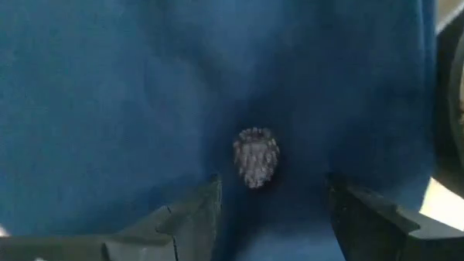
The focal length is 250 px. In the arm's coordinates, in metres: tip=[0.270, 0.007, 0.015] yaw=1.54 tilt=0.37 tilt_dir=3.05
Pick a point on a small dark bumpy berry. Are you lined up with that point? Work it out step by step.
Small dark bumpy berry: at (255, 157)
Where the gripper would land: (275, 180)
Error right in the picture ≈ -0.008 m
Error up in the picture ≈ 0.011 m
Picture right, in the arm's axes = (cos(yaw), sin(yaw)) = (cos(1.54), sin(1.54)) = (0.031, 1.000)
Picture up, in the arm's axes = (-sin(yaw), cos(yaw)) = (-1.000, 0.031)
Move = error right × picture right + error up × picture up = -0.008 × (0.031, 1.000) + 0.011 × (-1.000, 0.031) = (-0.011, -0.008) m
Goal = tip + move = (0.270, 0.007) + (-0.011, -0.008) = (0.259, -0.001) m
Length of the move = √((-0.011)² + (-0.008)²) = 0.014 m
Lined up (within 0.02 m)? 0.014 < 0.02, so yes
